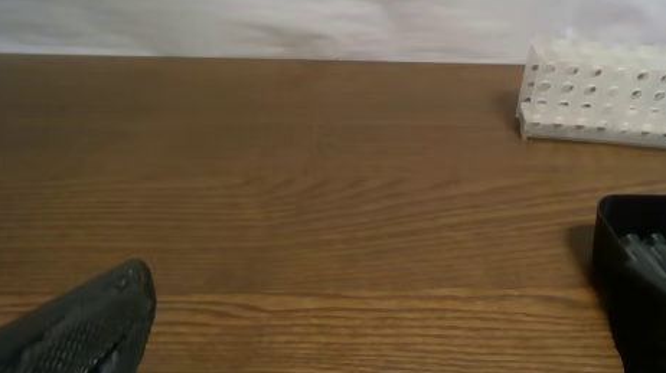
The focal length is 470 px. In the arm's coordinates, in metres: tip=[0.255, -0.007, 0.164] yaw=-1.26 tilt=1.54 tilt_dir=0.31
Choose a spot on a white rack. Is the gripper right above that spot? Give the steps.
White rack: at (633, 95)
Going straight down, the gripper lands: below the picture
Offset right in the picture ≈ 0.238 m
Offset up in the picture ≈ 0.364 m
Picture right, in the arm's axes = (cos(yaw), sin(yaw)) = (cos(-1.26), sin(-1.26)) = (0.306, -0.952)
Picture up, in the arm's axes = (-sin(yaw), cos(yaw)) = (0.952, 0.306)
Move = offset right × picture right + offset up × picture up = 0.238 × (0.306, -0.952) + 0.364 × (0.952, 0.306) = (0.419, -0.115) m
Goal = tip + move = (0.255, -0.007) + (0.419, -0.115) = (0.674, -0.122) m
Length of the move = √(0.419² + (-0.115)²) = 0.434 m
Lined up (within 0.02 m)? 0.434 ≥ 0.02, so no
